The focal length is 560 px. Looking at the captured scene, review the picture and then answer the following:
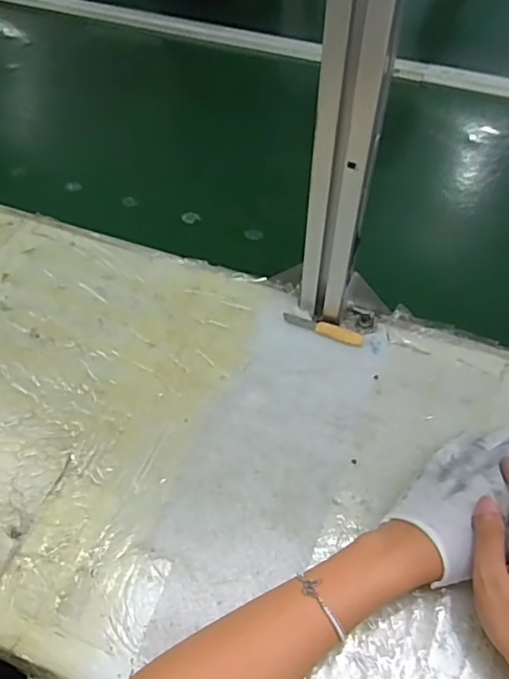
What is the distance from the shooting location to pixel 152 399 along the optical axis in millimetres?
526

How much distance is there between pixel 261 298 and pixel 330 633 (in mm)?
336

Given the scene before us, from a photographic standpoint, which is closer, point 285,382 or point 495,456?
point 495,456

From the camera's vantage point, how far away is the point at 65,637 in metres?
0.397

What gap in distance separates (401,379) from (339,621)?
0.243 metres

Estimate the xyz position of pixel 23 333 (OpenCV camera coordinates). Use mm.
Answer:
(-236, -2, 575)

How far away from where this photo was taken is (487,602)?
1.200 ft

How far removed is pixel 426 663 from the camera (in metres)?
0.386

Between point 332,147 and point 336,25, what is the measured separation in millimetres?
76

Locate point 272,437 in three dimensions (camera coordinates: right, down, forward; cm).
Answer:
(1.6, 9.1, 50.2)

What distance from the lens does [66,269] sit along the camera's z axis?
626 mm

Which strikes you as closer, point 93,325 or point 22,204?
point 93,325

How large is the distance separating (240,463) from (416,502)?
0.152 meters

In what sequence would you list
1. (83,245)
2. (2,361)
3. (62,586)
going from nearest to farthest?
(62,586) < (2,361) < (83,245)

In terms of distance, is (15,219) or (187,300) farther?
(15,219)

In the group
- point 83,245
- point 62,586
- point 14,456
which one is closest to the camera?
point 62,586

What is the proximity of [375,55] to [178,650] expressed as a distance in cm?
40.7

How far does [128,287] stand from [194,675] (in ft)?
1.292

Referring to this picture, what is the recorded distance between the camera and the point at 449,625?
400 millimetres

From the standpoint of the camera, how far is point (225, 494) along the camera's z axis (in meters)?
0.469

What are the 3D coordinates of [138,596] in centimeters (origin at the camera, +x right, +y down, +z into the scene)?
(-9.2, 20.4, 41.5)

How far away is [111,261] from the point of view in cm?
62.9

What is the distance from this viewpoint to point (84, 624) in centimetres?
40.2
